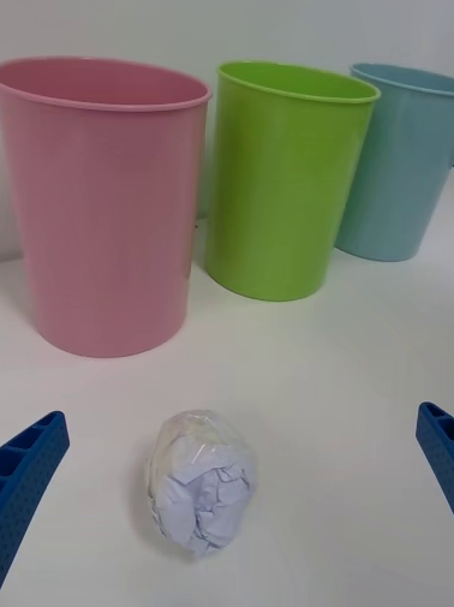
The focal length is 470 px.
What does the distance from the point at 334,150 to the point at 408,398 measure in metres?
0.237

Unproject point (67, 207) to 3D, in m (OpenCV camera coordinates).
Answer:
(-0.115, -0.070, 0.343)

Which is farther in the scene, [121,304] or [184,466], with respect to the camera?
[121,304]

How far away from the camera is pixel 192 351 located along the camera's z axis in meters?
0.449

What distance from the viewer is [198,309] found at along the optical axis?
50.7 centimetres

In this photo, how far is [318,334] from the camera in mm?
487

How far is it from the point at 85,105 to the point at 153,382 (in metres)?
0.227

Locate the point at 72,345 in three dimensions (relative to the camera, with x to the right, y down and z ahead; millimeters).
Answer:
(-137, 37, 426)

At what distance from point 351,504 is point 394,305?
277 millimetres

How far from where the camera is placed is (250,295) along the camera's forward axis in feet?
1.735

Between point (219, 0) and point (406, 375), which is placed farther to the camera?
point (219, 0)

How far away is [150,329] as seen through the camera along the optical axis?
43.2cm

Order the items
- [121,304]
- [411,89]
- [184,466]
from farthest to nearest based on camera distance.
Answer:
[411,89]
[121,304]
[184,466]

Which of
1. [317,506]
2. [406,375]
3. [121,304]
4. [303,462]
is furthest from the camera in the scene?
[406,375]

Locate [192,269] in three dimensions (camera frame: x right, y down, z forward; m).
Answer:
(-0.041, -0.041, 0.569)

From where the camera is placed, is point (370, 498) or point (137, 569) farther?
point (370, 498)

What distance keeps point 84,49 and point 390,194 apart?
0.384 meters

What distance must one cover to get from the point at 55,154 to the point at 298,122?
20.8 centimetres

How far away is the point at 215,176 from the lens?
1.619 ft

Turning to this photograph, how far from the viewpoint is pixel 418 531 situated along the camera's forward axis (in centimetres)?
31.8

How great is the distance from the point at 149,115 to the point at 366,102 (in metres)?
0.217

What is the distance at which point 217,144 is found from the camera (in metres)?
0.472

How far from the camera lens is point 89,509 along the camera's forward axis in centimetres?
31.4
